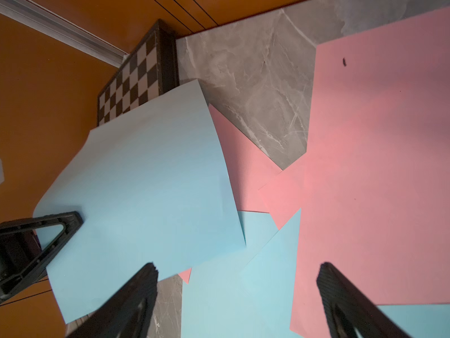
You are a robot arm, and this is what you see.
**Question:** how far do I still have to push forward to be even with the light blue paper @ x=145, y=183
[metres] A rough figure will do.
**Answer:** 0.14 metres

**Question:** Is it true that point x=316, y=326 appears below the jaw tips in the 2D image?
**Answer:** Yes

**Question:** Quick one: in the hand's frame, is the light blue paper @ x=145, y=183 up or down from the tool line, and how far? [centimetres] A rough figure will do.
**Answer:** Down: 4 centimetres

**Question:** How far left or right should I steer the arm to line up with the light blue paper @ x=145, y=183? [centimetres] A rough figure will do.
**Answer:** Left: 12 centimetres

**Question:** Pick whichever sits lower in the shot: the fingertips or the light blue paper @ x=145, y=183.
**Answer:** The fingertips

